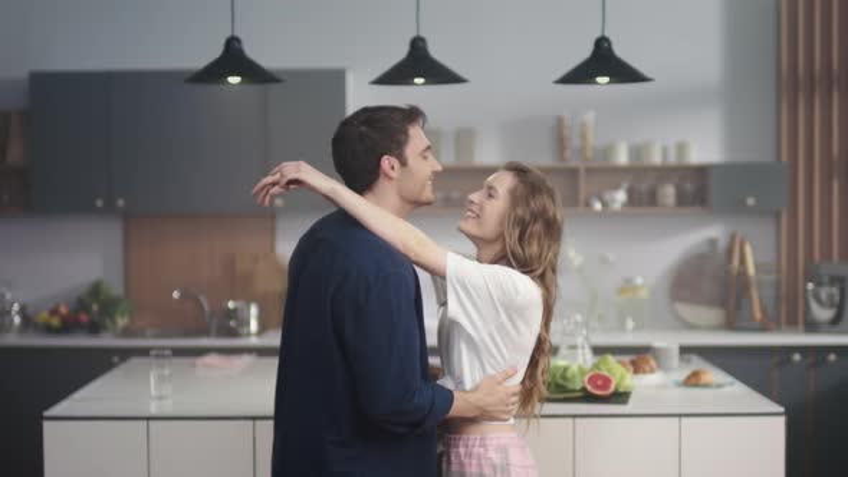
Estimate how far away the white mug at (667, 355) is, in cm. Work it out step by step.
Opposite edges: (665, 342), (665, 371)
Physical size ~ 10.8 cm
Size in pixels = 371 - 342 = 29 px
Focal length ~ 1180 px
Distance from the camera = focal length * physical size / size in pixels = 1180 * 10.8 / 29 = 439.4 cm
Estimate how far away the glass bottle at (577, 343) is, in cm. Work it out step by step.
Opposite edges: (575, 313), (575, 363)
Physical size ~ 18.8 cm
Size in pixels = 363 - 313 = 50 px
Distance from the camera = focal length * physical size / size in pixels = 1180 * 18.8 / 50 = 443.7 cm
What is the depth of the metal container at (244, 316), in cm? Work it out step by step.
Opposite edges: (222, 321), (261, 321)
Physical size ~ 20.0 cm
Size in pixels = 261 - 222 = 39 px
Distance from the camera = focal length * physical size / size in pixels = 1180 * 20.0 / 39 = 605.1 cm
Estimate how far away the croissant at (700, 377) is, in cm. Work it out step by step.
Opposite edges: (682, 381), (714, 378)
Physical size ~ 11.4 cm
Size in pixels = sqrt((714 - 682)**2 + (381 - 378)**2) = 32 px
Distance from the camera = focal length * physical size / size in pixels = 1180 * 11.4 / 32 = 420.4 cm
